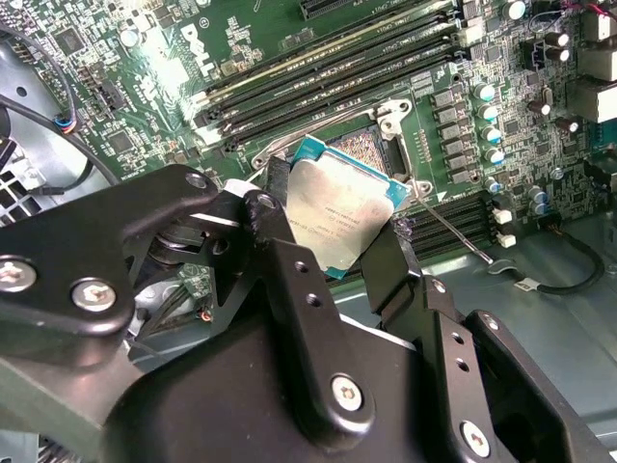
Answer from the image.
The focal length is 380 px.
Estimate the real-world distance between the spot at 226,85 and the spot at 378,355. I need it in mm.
181
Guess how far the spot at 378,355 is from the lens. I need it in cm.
8.5
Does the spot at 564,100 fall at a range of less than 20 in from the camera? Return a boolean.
true
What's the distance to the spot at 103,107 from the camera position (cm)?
22.5
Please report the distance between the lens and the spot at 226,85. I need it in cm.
21.6
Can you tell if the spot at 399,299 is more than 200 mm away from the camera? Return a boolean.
false
